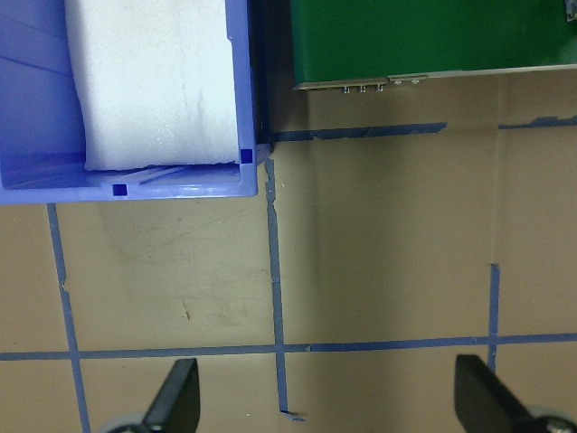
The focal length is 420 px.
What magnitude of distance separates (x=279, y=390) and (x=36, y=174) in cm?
34.2

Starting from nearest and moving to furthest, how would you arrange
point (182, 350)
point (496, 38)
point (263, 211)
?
point (496, 38) → point (263, 211) → point (182, 350)

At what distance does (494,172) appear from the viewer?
436mm

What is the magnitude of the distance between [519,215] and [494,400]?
15.01 inches

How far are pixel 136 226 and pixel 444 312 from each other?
1.162 feet

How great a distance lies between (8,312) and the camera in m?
0.484

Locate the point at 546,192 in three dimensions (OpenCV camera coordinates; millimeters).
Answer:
(271, -25, 438)

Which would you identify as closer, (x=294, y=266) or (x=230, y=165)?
(x=230, y=165)

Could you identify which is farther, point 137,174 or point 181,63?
point 181,63

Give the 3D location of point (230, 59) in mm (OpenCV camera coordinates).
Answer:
(-54, -147, 392)

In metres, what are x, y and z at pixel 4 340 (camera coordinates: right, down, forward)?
(-0.333, 0.146, 0.491)

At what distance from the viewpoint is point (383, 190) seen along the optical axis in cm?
44.3

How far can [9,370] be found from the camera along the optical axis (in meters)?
0.498

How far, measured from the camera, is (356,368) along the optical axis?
0.483m

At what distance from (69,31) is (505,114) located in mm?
431

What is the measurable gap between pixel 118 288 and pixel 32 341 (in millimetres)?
127

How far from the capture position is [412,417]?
1.617ft

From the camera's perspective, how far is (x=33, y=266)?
0.472m

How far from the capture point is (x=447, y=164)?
43.6 cm

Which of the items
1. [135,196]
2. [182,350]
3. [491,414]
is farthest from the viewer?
[182,350]

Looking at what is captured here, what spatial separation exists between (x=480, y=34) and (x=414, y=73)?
2.42 inches

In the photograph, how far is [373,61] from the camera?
35.0 centimetres
